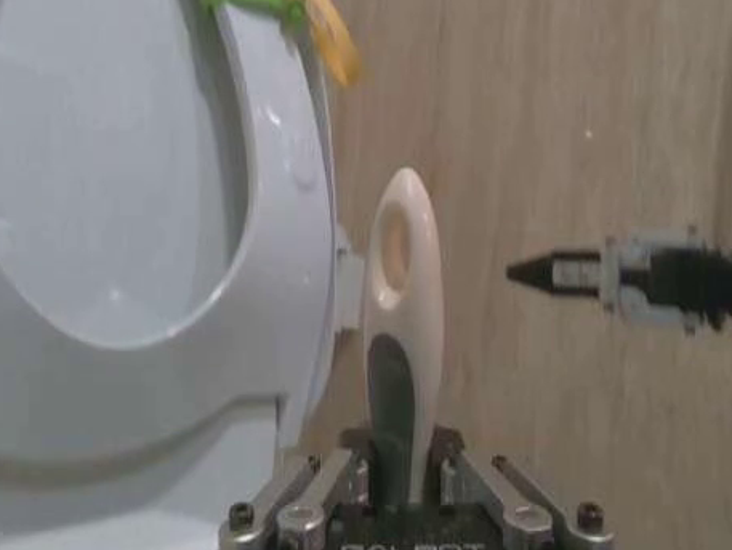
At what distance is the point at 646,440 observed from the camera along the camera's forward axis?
1.901ft

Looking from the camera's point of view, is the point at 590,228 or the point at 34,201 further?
the point at 590,228

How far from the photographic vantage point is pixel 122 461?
390 millimetres

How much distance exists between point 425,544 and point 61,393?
0.300 m

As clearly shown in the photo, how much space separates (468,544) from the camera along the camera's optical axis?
0.396 ft

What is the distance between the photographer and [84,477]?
378 mm

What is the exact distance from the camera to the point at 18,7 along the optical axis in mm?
377

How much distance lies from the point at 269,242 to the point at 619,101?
0.456 metres

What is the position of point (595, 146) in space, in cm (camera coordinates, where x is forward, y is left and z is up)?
(64.1, -28.5, 11.9)

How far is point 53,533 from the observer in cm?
36.8

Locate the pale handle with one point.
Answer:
[399,299]

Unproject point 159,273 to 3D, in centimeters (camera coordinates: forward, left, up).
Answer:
(43.8, 17.2, 0.1)

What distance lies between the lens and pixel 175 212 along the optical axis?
17.77 inches

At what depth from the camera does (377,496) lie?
168 mm

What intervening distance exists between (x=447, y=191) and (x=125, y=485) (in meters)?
0.524

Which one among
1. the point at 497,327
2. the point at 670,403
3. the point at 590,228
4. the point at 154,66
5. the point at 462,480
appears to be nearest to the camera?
the point at 462,480

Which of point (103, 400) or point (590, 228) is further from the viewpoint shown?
point (590, 228)

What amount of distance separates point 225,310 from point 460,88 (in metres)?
0.498
